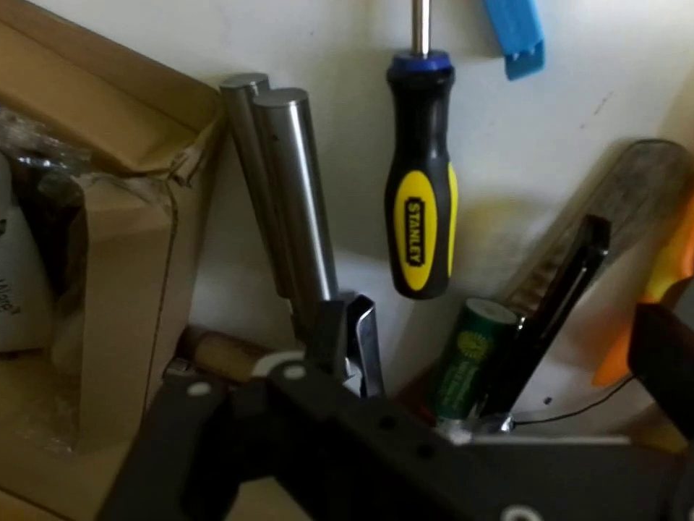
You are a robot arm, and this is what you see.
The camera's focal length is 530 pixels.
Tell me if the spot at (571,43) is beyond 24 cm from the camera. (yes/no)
No
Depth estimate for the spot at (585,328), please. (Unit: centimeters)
21.9
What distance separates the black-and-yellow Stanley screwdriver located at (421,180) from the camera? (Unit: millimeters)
184
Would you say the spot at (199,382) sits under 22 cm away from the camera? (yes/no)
Yes
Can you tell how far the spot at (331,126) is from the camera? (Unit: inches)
8.3
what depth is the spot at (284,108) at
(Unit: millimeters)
173
